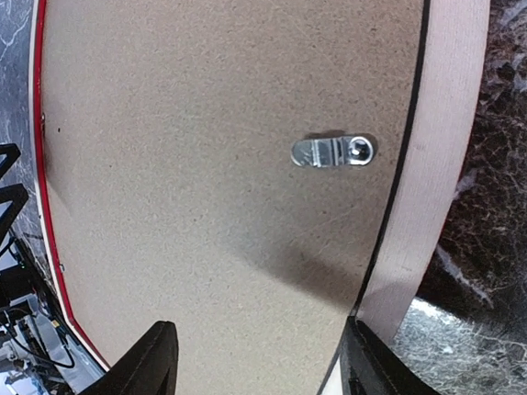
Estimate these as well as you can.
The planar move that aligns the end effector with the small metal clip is 2.8cm to the right and 5.2cm up.
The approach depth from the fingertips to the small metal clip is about 3.2cm.
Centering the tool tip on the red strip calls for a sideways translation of 22.3cm to the left.
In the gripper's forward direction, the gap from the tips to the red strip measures 17.6cm.
